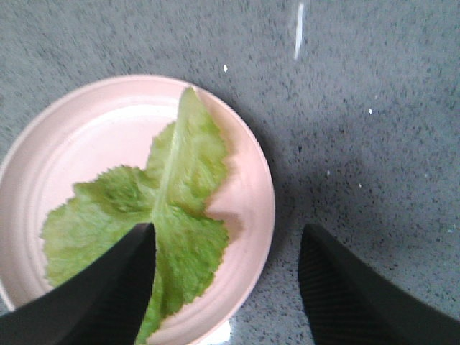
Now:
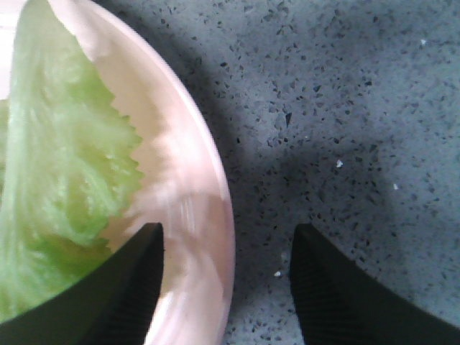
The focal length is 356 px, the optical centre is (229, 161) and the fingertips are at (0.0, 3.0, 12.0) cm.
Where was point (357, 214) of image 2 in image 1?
[339, 200]
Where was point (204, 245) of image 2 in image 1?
[256, 210]
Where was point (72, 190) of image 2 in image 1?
[194, 176]
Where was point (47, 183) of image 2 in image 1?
[183, 172]
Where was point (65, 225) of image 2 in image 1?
[189, 194]
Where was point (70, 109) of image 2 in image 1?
[199, 136]
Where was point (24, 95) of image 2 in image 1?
[181, 130]
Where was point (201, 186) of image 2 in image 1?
[254, 181]
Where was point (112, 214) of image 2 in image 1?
[212, 189]
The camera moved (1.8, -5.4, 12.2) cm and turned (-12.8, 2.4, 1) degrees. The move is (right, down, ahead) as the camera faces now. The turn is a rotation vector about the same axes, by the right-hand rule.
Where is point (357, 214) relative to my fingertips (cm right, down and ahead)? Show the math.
Match in image 1: (339, 200)
Lens distortion: small
With the camera's turn undone = (339, 200) rotated by (12.8, -2.4, -1) degrees = (323, 118)
Disparity in y = 118 - 214 = -96 px
Pixels from centre = 118 - 161 = -43 px
Depth = (focal length * move down - pixels from centre * move ahead) / disparity = (356 * (-5.4) - (-43) * 12.2) / (-96) = (-1922.4 - (-524.6)) / (-96) = -1397.8 / (-96) = 14.6 cm
Right of the camera = (x - centre x) * depth / focal length = (357 - 229) * 14.6 / 356 = 5.2 cm
Down from the camera = (y - centre y) * depth / focal length = (214 - 161) * 14.6 / 356 = 2.2 cm
From the fingertips = (right, down, depth) - fingertips = (5.2, 2.2, 14.6) - (0.0, 3.0, 12.0) = (5.2, -0.8, 2.6) cm
Between the fingers? no
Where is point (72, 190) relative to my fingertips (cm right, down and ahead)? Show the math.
Match in image 1: (194, 176)
Lens distortion: small
With the camera's turn undone = (194, 176) rotated by (12.8, -2.4, -1) degrees = (178, 96)
Disparity in x = 178 - 72 = 106 px
Pixels from centre = 178 - 229 = -51 px
Depth = (focal length * move right - pixels from centre * move ahead) / disparity = (356 * 1.8 - (-51) * 12.2) / 106 = (640.8 - (-622.2)) / 106 = 1263 / 106 = 11.9 cm
Right of the camera = (x - centre x) * depth / focal length = (72 - 229) * 11.9 / 356 = -5.2 cm
Down from the camera = (y - centre y) * depth / focal length = (190 - 161) * 11.9 / 356 = 1.0 cm
From the fingertips = (right, down, depth) - fingertips = (-5.2, 1.0, 11.9) - (0.0, 3.0, 12.0) = (-5.2, -2.0, -0.1) cm
Between the fingers? no
